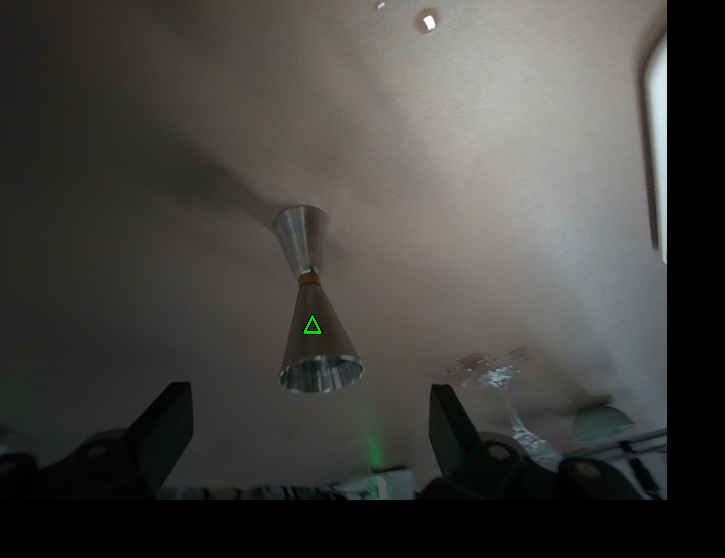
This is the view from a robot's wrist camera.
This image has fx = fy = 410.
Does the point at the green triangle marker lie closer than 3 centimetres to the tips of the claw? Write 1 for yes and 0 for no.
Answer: 0
